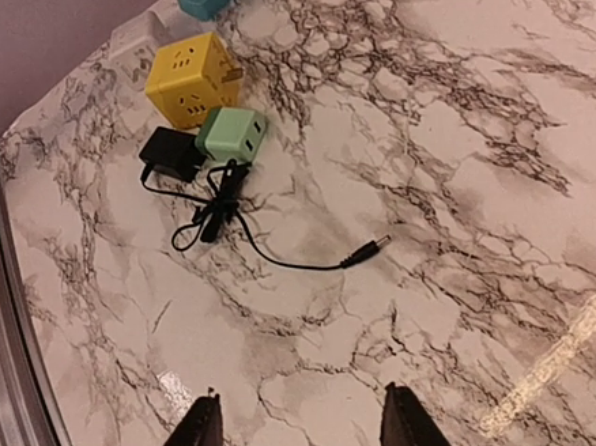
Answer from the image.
**Which sideways error, left or right from the camera's view, does the yellow cube socket at [196, 76] have when the gripper is the reference?**
left

**Suppose I mirror this picture across its vertical axis. Would the yellow cube socket at [196, 76] then appear on the right or left?**
right

